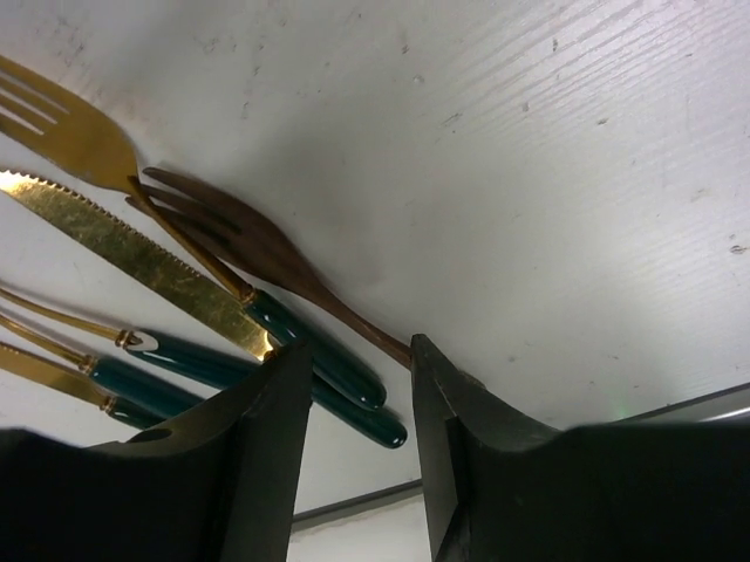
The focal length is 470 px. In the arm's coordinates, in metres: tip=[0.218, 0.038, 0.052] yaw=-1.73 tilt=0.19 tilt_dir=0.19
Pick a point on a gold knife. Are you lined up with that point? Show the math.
Gold knife: at (32, 368)
Spot straight below the gripper: (368, 284)
Offset right in the image ≈ -0.158 m
Offset up in the image ≈ -0.053 m
Image right, in the arm's axes = (cos(yaw), sin(yaw)) = (cos(-1.73), sin(-1.73)) = (-0.159, -0.987)
Image up, in the arm's axes = (-sin(yaw), cos(yaw)) = (0.987, -0.159)
Move = offset right × image right + offset up × image up = -0.158 × (-0.159, -0.987) + (-0.053) × (0.987, -0.159) = (-0.027, 0.164) m
Target = tip + move = (0.218, 0.038) + (-0.027, 0.164) = (0.191, 0.202) m
Distance to move = √((-0.027)² + 0.164²) = 0.166 m
Lined up (within 0.02 m)? 0.166 ≥ 0.02, so no
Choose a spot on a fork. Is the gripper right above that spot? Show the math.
Fork: at (66, 129)
Spot straight below the gripper: (368, 284)
Offset right in the image ≈ -0.084 m
Offset up in the image ≈ 0.062 m
Image right, in the arm's axes = (cos(yaw), sin(yaw)) = (cos(-1.73), sin(-1.73)) = (-0.159, -0.987)
Image up, in the arm's axes = (-sin(yaw), cos(yaw)) = (0.987, -0.159)
Move = offset right × image right + offset up × image up = -0.084 × (-0.159, -0.987) + 0.062 × (0.987, -0.159) = (0.075, 0.073) m
Target = tip + move = (0.218, 0.038) + (0.075, 0.073) = (0.293, 0.111) m
Distance to move = √(0.075² + 0.073²) = 0.105 m
Lined up (within 0.02 m)? 0.105 ≥ 0.02, so no
